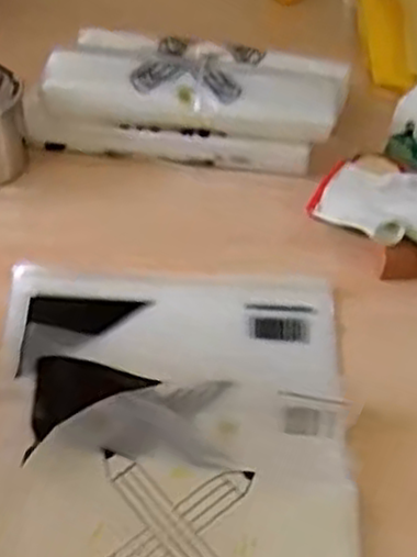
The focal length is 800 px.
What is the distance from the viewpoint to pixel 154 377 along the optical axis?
651 millimetres

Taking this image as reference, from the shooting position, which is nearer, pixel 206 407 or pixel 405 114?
pixel 206 407

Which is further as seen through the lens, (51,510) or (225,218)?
(225,218)

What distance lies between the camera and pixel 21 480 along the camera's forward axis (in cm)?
56.5

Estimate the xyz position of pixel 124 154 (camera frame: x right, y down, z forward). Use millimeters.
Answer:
(-90, -129, 870)

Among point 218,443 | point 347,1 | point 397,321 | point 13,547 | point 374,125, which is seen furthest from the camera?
point 347,1

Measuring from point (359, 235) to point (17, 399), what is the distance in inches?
14.28

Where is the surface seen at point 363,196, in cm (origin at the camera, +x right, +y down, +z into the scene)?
(14.6, -7.6, 80.3)

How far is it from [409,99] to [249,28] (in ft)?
1.047

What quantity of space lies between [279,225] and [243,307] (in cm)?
12.8

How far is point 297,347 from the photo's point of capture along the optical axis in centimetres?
71.1

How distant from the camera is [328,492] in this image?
592mm

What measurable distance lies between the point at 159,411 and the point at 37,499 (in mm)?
125

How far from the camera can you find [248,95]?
32.46 inches

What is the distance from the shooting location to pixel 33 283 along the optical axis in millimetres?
733

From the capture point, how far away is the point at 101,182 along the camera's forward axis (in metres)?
0.862

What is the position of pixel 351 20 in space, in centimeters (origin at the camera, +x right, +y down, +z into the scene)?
(17.6, -31.8, 108.6)

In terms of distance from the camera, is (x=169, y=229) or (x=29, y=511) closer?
(x=29, y=511)

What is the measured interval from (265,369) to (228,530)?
0.175 meters

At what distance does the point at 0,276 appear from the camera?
78.6 cm

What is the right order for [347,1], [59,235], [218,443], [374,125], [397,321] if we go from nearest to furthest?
[218,443], [397,321], [59,235], [374,125], [347,1]

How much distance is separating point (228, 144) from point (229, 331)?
0.228 meters

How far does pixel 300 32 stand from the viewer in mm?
1093
